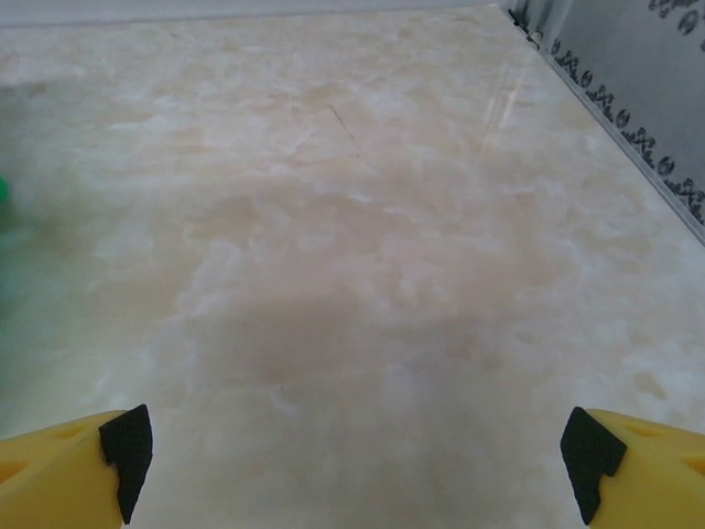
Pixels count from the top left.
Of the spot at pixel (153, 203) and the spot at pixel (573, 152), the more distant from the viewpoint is the spot at pixel (573, 152).
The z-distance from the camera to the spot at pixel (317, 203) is 239 millimetres.
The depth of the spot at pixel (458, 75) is 325 millimetres.
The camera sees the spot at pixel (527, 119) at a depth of 298 millimetres.
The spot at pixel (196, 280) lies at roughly 206 millimetres from the camera.
